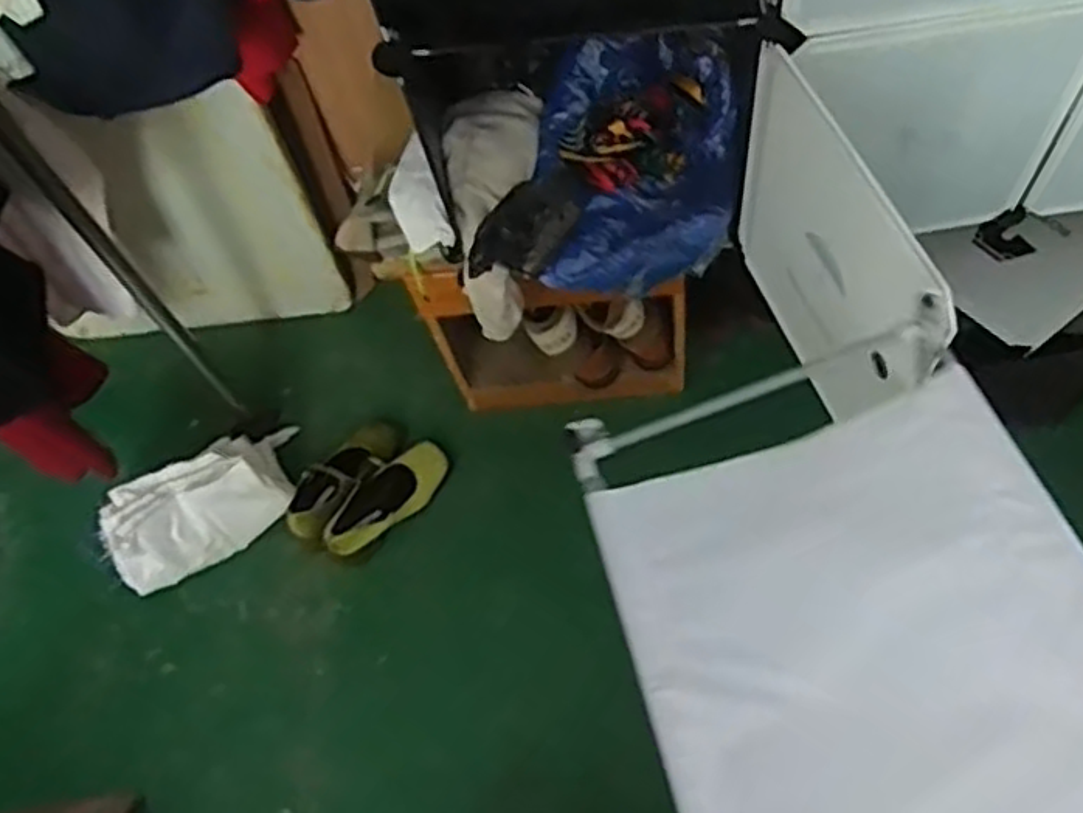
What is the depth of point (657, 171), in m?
1.035
